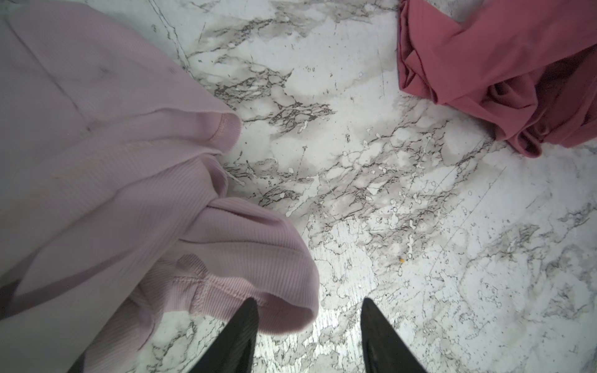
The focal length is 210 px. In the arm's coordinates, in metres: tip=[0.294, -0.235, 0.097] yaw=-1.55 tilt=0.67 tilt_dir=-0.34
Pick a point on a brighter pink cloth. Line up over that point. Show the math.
Brighter pink cloth: at (508, 66)
Going straight down, the gripper lands at: (276, 271)
Error right in the picture ≈ 0.239 m
Error up in the picture ≈ 0.194 m
Picture right, in the arm's axes = (cos(yaw), sin(yaw)) = (cos(-1.55), sin(-1.55)) = (0.021, -1.000)
Picture up, in the arm's axes = (-sin(yaw), cos(yaw)) = (1.000, 0.021)
Move = error right × picture right + error up × picture up = 0.239 × (0.021, -1.000) + 0.194 × (1.000, 0.021) = (0.199, -0.235) m
New position = tip + move = (0.294, -0.235) + (0.199, -0.235) = (0.493, -0.470) m
Distance to move = √(0.199² + (-0.235)²) = 0.308 m
Lined up before the move (within 0.02 m)? 0.308 ≥ 0.02, so no
